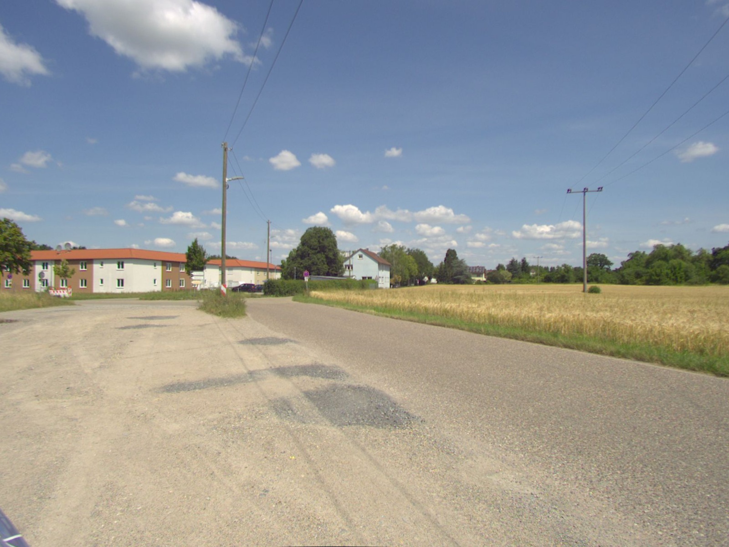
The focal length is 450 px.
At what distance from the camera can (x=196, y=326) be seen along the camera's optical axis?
1568 cm

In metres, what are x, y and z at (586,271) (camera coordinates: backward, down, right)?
(-56.67, -0.23, 26.64)

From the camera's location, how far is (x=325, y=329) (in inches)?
519

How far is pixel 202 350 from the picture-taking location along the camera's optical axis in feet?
31.9

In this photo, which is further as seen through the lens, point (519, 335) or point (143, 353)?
point (519, 335)

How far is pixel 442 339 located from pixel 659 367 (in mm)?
4270

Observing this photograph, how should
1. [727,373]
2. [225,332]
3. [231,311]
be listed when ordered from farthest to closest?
1. [231,311]
2. [225,332]
3. [727,373]

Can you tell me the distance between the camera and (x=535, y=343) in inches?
398

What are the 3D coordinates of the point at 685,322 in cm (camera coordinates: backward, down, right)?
(-979, 97, 657)

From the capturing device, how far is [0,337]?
12823 mm

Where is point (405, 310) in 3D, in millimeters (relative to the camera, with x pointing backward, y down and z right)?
(-19309, 1508, 1707)

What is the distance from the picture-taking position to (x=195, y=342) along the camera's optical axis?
11294mm

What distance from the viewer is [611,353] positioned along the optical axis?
329 inches

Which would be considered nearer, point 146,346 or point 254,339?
point 146,346

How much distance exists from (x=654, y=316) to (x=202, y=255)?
4702 centimetres

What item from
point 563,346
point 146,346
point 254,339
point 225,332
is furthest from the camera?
point 225,332

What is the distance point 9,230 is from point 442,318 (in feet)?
197

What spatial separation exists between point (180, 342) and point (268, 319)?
6335 mm

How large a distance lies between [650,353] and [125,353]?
10.1 meters

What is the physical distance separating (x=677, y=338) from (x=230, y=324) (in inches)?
504

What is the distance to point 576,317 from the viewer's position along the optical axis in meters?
11.6

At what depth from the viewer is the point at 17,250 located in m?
55.3

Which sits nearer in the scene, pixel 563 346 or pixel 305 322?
pixel 563 346
